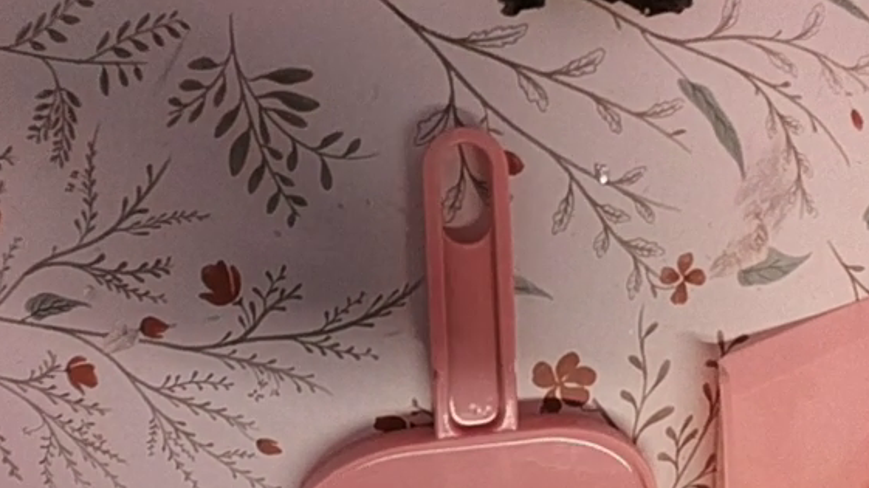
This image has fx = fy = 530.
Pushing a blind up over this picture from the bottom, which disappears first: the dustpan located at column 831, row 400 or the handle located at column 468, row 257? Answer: the dustpan
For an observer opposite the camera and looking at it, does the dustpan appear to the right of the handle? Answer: no
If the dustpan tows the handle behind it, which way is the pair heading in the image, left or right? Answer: right
